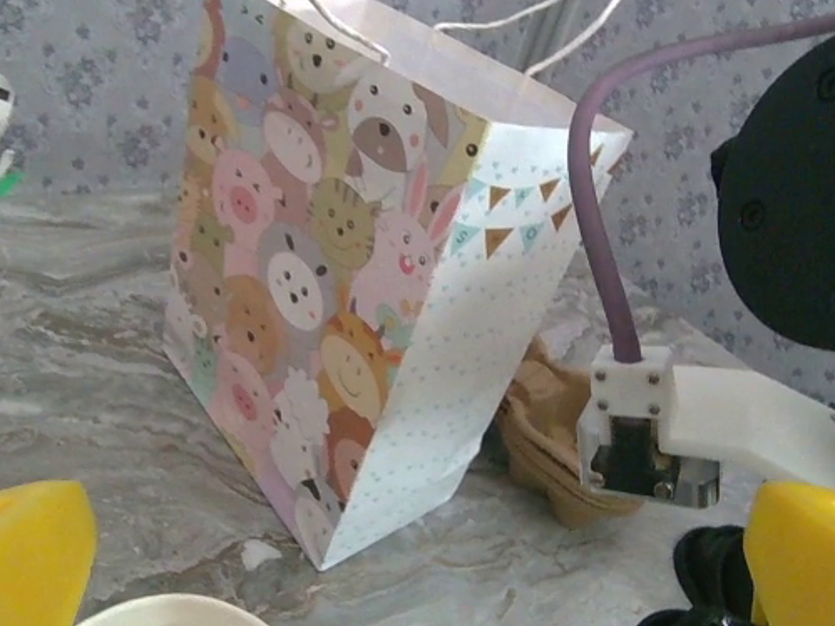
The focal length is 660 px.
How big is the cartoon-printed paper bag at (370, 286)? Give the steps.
True span: about 32.7 cm
Edges: (342, 558), (400, 14)
Apparent span = sqrt((400 - 342)^2 + (558 - 14)^2) = 547 px
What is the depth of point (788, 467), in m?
0.170
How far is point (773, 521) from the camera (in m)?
0.086
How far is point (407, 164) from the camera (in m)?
0.276
